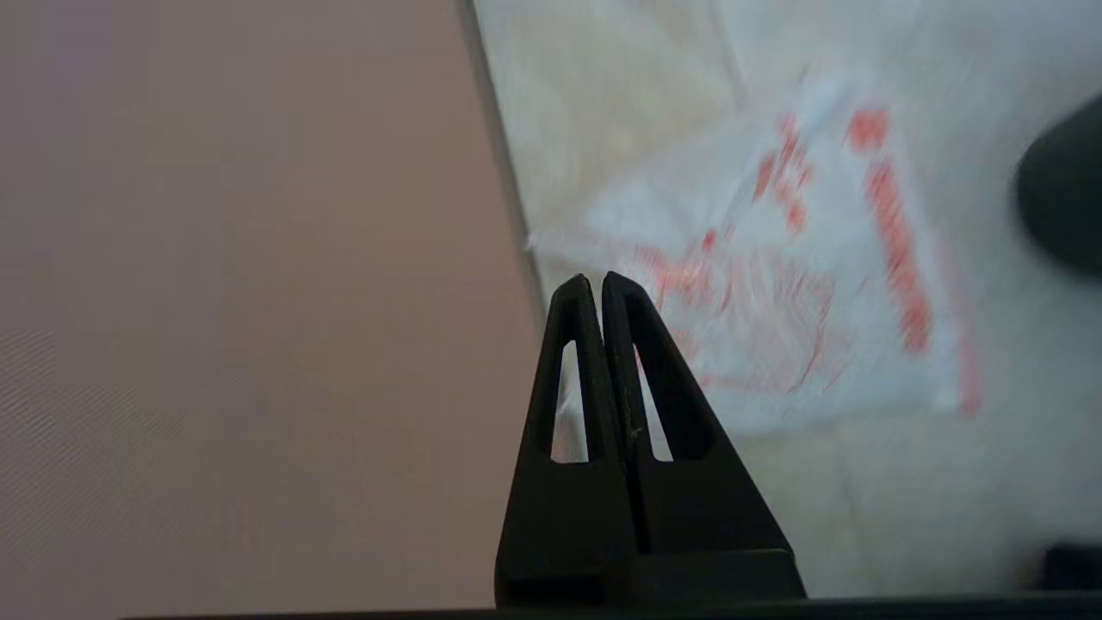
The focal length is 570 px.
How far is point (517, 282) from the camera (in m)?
0.67
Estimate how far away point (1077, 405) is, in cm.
60.4
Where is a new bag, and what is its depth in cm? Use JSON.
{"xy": [774, 259], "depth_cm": 59.2}
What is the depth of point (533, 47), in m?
0.81
